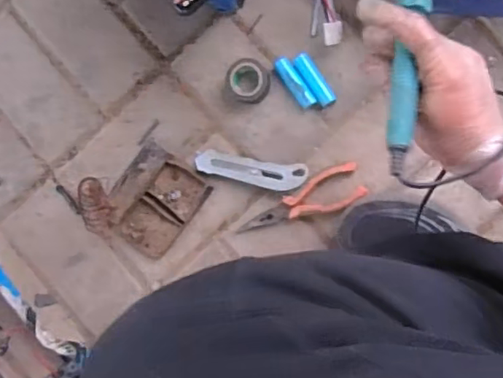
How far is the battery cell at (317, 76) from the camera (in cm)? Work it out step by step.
Edges: (297, 54), (330, 106)
Physical span across the view: about 7.2 cm
Span in the image = sqrt((330 - 297)^2 + (106 - 54)^2) = 62 px
Focal length: about 560 px
Distance = focal length * physical span / span in the image = 560 * 7.2 / 62 = 65.0 cm
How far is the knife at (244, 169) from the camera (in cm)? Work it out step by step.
Edges: (193, 161), (308, 180)
Physical span across the view: about 13.9 cm
Span in the image = sqrt((308 - 193)^2 + (180 - 161)^2) = 117 px
Distance = focal length * physical span / span in the image = 560 * 13.9 / 117 = 66.5 cm
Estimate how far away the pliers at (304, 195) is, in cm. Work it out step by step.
Edges: (237, 229), (357, 168)
Physical span across the view: about 15.7 cm
Span in the image = sqrt((357 - 237)^2 + (229 - 168)^2) = 135 px
Distance = focal length * physical span / span in the image = 560 * 15.7 / 135 = 65.1 cm
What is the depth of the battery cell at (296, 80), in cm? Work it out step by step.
Edges: (277, 58), (312, 108)
Physical span across the view: about 7.2 cm
Span in the image = sqrt((312 - 277)^2 + (108 - 58)^2) = 61 px
Distance = focal length * physical span / span in the image = 560 * 7.2 / 61 = 66.1 cm
